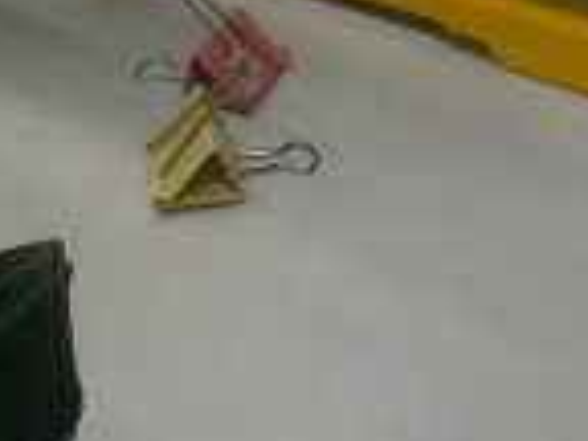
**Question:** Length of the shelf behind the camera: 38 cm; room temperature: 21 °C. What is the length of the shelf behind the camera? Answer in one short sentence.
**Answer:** The shelf behind the camera is 38 cm long.

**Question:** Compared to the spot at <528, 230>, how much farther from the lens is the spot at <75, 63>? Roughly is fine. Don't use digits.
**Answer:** Nine centimetres.

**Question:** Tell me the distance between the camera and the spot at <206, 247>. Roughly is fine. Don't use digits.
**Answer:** Twenty-six centimetres.

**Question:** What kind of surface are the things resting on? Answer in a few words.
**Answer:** A plain, pale grey or white surface

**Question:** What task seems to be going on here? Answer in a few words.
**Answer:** Possibly picking up small office supplies

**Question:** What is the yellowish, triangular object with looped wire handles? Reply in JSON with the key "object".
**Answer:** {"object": "binder clip"}

